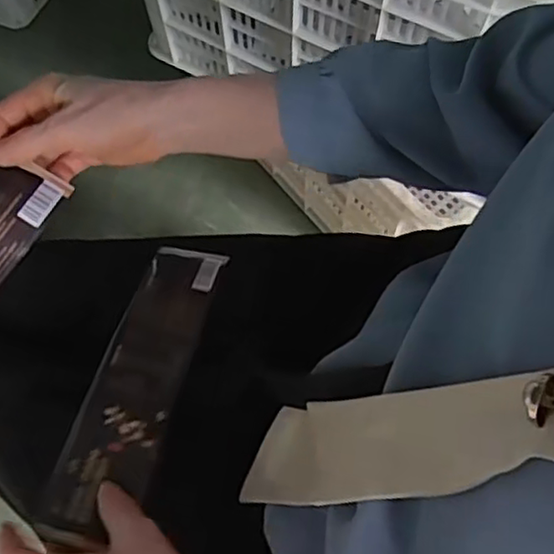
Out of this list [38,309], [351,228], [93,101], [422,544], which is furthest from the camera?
[351,228]

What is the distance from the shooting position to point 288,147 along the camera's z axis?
463 millimetres

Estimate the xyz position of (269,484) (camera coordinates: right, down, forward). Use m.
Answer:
(-0.005, 0.134, 0.459)

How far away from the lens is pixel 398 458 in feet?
1.20

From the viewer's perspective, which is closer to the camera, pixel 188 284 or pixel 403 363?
pixel 403 363

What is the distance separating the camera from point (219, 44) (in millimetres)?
783

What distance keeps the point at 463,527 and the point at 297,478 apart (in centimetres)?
13.7

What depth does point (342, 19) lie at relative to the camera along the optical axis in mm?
640

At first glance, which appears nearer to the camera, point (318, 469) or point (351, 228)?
point (318, 469)

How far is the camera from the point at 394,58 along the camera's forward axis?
443 millimetres

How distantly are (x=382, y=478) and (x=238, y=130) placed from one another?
241mm

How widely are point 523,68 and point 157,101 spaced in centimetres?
23.9

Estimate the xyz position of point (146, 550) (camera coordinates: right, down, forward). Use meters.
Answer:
(-0.077, 0.159, 0.422)

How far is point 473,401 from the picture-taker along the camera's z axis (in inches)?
12.87

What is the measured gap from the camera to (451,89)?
1.328ft

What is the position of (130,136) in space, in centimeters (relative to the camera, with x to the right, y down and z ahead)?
(-10.0, -9.7, 43.4)

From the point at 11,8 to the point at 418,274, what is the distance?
3.938 feet

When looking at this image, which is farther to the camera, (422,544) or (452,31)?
(452,31)

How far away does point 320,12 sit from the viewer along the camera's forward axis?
64.9 cm

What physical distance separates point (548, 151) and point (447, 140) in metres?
0.12

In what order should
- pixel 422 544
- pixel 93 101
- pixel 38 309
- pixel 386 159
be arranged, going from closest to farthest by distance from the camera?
pixel 422 544 < pixel 93 101 < pixel 386 159 < pixel 38 309

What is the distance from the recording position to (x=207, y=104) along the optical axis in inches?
17.09

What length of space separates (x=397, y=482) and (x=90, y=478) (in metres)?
0.24
